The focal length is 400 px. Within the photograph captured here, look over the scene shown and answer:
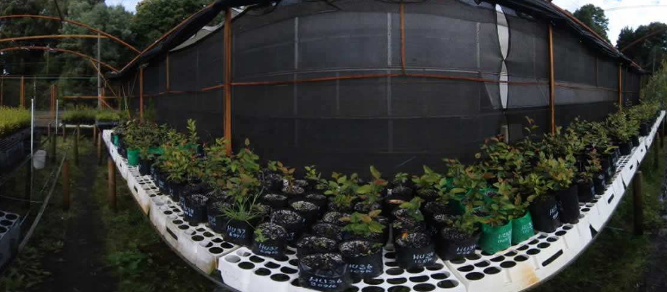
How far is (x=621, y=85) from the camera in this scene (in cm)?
1092

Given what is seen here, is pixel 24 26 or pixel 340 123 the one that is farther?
pixel 24 26

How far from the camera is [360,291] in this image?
2458mm

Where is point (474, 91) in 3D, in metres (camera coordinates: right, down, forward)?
(1.63, -0.62, 4.40)

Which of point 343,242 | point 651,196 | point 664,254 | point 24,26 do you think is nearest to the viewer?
point 343,242

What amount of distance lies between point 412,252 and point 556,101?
4988mm

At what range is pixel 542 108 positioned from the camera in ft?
18.7

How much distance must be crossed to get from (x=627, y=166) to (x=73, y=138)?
48.2 feet

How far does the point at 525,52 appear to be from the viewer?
514cm

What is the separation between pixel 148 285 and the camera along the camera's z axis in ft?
11.7

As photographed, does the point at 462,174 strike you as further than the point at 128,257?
No

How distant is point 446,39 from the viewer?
4.17 meters

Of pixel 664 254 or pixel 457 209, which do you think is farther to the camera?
pixel 664 254

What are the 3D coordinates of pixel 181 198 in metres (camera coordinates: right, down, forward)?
(-1.39, 0.48, 4.11)

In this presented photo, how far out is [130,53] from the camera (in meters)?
22.9

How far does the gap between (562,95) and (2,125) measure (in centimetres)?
1061

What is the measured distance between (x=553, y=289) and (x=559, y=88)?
4422 millimetres

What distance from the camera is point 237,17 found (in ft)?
17.2

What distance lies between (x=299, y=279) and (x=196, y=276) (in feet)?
4.15

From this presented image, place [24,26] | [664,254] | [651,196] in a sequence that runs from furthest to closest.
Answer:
1. [24,26]
2. [651,196]
3. [664,254]

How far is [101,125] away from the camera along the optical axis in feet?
46.8

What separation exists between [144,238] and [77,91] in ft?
64.6

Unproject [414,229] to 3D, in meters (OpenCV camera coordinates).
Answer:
(0.61, 0.60, 2.92)
